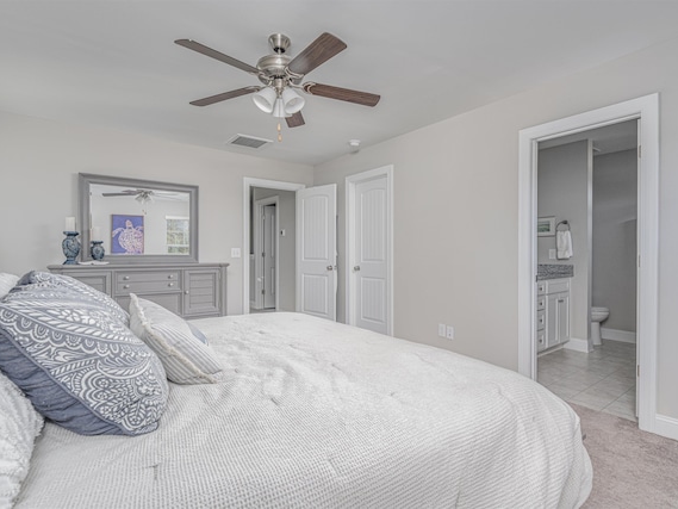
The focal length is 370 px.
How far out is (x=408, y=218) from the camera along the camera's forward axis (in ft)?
13.1

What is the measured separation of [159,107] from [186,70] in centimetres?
87

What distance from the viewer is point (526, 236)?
2.93m

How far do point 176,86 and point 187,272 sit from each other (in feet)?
6.35

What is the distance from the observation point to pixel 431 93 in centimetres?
297

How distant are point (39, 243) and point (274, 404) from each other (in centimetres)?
366

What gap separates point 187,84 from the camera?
9.22 feet

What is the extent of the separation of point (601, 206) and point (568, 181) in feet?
3.15

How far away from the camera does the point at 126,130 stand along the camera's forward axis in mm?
3942

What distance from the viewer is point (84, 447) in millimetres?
911

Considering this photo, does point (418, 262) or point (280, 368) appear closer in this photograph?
point (280, 368)

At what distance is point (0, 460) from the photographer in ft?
2.37

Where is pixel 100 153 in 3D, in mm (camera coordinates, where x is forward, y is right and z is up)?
(3891, -2455, 1045)

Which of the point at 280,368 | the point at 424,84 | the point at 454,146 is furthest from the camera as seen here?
the point at 454,146

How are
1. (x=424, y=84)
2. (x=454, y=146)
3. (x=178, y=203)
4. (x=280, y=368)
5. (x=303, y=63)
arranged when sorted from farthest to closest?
1. (x=178, y=203)
2. (x=454, y=146)
3. (x=424, y=84)
4. (x=303, y=63)
5. (x=280, y=368)

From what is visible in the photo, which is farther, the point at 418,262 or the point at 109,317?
the point at 418,262

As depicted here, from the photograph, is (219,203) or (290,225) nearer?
(219,203)

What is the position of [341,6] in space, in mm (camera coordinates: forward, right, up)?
(1911, 14, 1285)

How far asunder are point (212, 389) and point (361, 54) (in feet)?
7.01

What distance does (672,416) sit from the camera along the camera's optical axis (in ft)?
7.13

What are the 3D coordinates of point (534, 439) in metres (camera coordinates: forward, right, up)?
(1.24, 0.67, -0.63)

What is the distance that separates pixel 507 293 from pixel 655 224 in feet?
3.73

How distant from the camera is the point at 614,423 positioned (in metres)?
2.38
